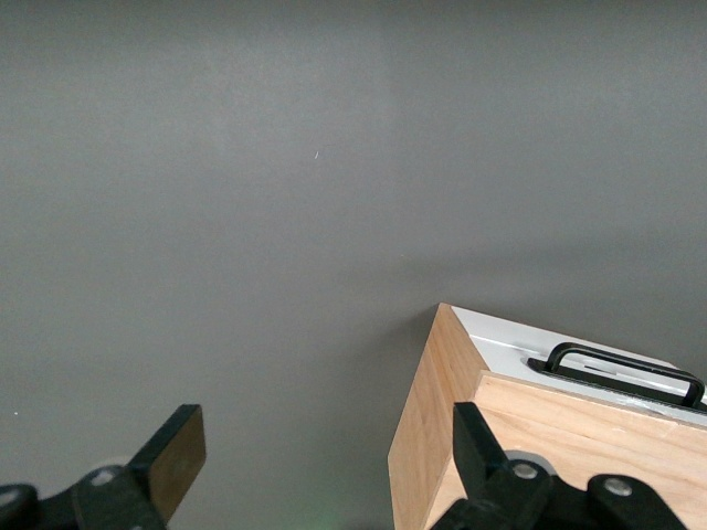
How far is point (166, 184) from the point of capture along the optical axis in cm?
55.2

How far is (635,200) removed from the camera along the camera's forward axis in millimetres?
553

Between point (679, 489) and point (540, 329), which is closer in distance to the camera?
point (679, 489)

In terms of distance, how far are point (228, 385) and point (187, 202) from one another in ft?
0.878

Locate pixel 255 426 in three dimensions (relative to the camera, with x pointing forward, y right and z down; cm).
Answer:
(64.0, -15.2, 23.6)

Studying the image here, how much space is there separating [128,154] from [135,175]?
0.027 metres

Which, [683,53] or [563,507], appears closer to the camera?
[563,507]

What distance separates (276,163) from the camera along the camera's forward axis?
0.545m

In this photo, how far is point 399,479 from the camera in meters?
0.554

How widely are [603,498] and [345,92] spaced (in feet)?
1.680

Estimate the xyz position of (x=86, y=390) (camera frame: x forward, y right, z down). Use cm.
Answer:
(62.6, -39.9, 17.8)

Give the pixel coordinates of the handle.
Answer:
(630, 359)

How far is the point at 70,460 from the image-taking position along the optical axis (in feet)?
2.157

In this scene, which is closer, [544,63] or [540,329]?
[544,63]

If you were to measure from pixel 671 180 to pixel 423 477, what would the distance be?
48.3 centimetres

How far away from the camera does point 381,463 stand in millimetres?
655

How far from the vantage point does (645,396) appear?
17.10 inches

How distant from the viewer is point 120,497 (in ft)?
0.317
